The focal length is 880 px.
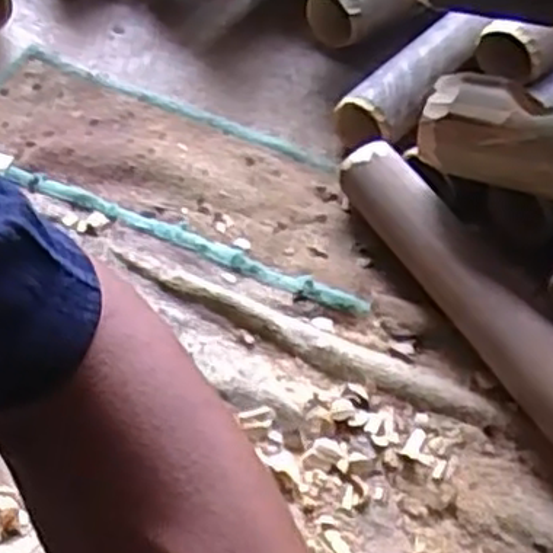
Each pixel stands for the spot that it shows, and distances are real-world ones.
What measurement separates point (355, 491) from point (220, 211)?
240mm

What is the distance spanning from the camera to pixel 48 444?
286 millimetres

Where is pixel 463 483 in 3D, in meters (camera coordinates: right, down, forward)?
(0.113, 0.127, 0.604)

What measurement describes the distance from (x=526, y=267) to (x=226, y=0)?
0.361m

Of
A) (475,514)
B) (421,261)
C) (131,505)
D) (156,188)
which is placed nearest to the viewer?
(131,505)

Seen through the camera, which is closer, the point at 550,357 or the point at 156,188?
the point at 550,357

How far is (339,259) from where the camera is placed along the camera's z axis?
697 millimetres

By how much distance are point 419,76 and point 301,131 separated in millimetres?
109

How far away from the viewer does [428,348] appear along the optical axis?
25.74 inches

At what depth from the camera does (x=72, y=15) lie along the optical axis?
84.4cm

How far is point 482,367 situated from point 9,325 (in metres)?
0.441

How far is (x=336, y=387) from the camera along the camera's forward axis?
2.083 ft

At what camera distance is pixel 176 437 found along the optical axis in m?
0.282

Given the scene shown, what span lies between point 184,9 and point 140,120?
16.0 cm

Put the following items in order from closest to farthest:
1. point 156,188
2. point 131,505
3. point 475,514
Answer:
point 131,505 → point 475,514 → point 156,188

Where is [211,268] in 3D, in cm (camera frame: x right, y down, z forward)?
(-5.0, -0.7, 68.0)

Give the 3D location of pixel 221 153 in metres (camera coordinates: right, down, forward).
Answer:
(-0.047, -0.105, 0.751)

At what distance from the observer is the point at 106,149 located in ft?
2.439

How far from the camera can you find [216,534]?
0.910ft

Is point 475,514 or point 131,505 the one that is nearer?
point 131,505

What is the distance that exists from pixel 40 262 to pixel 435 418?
16.06 inches

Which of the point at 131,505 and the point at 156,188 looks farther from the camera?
the point at 156,188

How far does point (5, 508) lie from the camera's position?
0.571 metres
